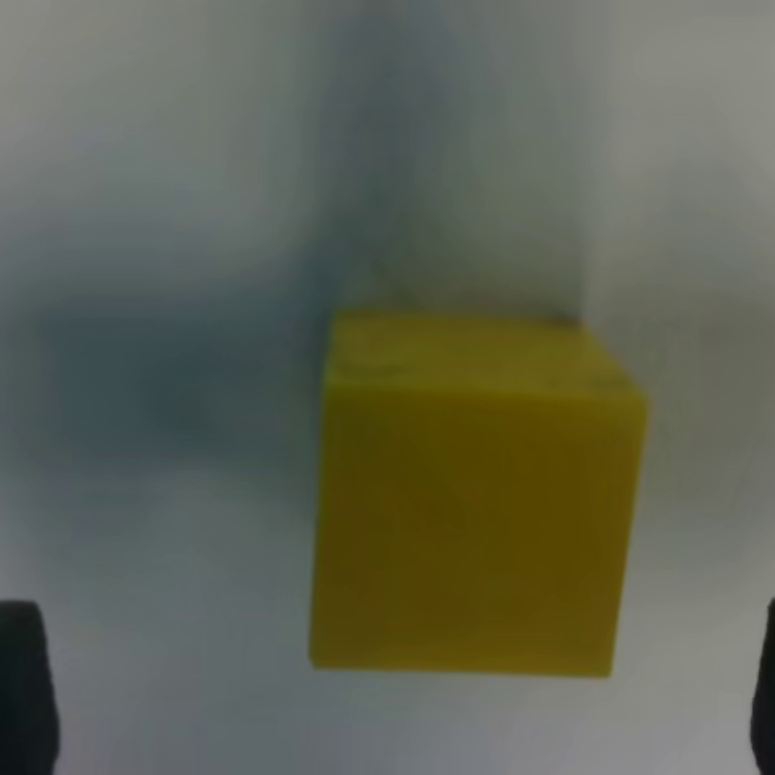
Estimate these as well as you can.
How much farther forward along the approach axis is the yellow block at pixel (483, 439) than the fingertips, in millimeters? Around 5 millimeters
